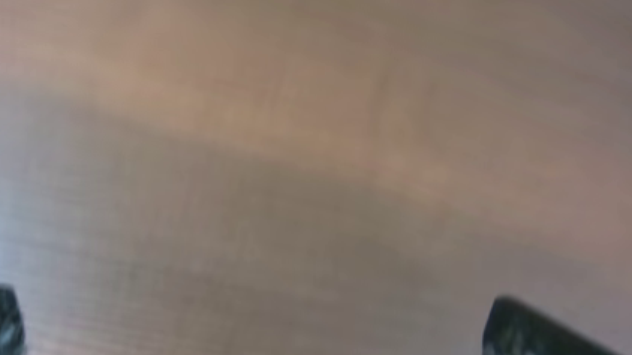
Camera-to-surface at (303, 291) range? 241 millimetres
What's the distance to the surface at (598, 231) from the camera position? 350 millimetres
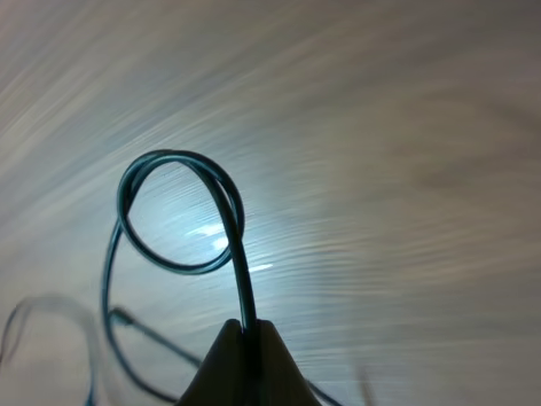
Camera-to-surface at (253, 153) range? 231 millimetres
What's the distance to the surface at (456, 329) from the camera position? 179 millimetres
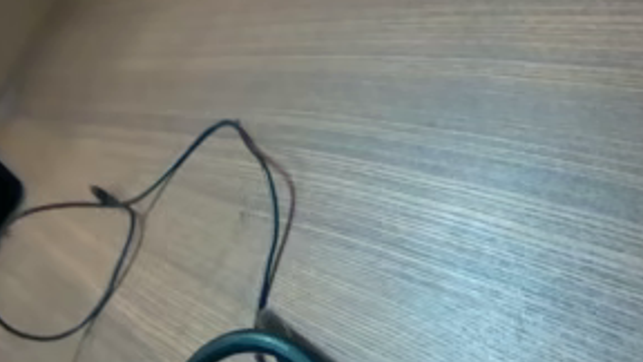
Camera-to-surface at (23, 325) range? 587 millimetres
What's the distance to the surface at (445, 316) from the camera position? 306 millimetres
